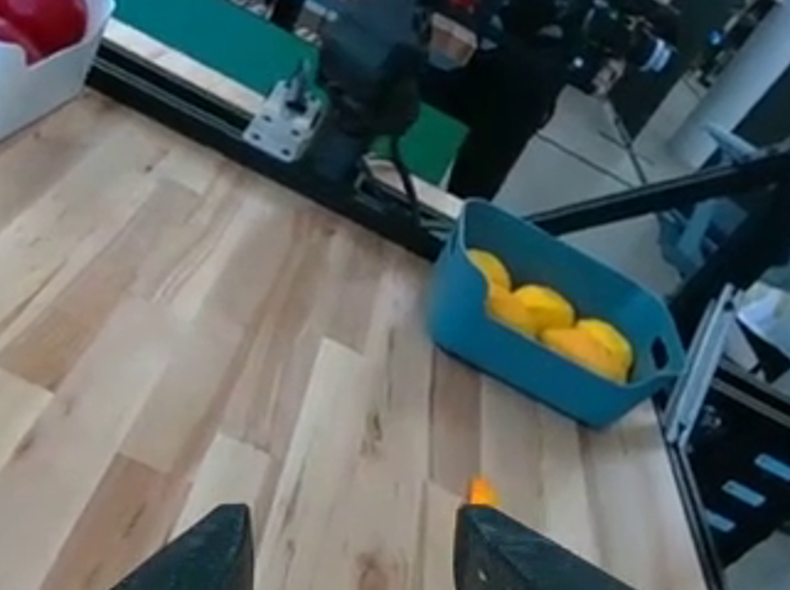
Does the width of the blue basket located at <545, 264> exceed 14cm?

Yes.

